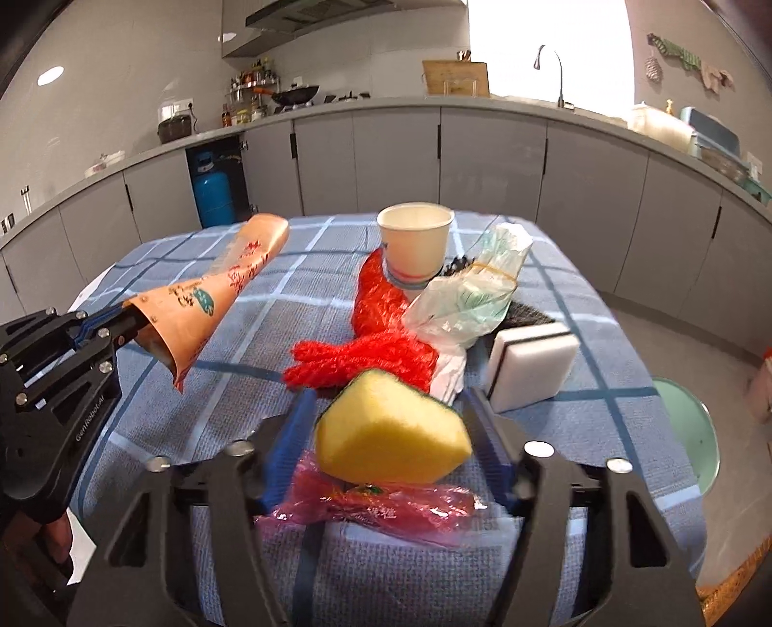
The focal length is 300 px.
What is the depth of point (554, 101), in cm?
105.5
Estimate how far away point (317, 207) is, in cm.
155.3
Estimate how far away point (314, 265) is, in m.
0.363
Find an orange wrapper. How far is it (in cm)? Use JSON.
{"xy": [186, 312], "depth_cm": 13.2}
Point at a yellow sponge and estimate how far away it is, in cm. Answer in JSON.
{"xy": [381, 432], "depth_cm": 11.2}
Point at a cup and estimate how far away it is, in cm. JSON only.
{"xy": [414, 229], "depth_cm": 24.3}
